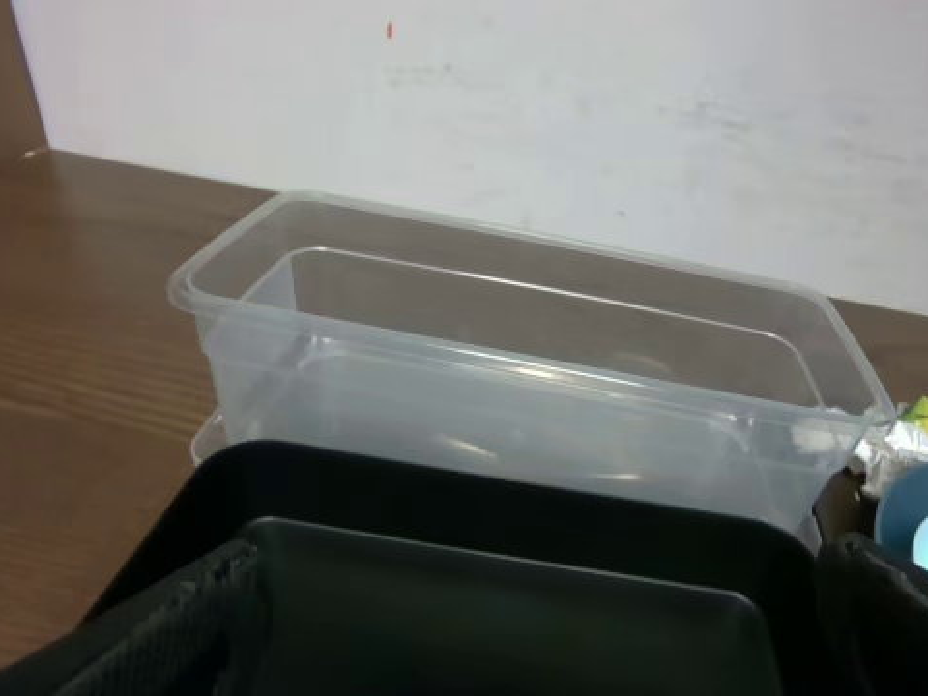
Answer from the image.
the black tray located at (495, 579) in-plane gripper correction: left: 20 mm, then down: 149 mm
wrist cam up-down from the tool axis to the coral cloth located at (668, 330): not in the image
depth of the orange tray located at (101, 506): can't see any orange tray
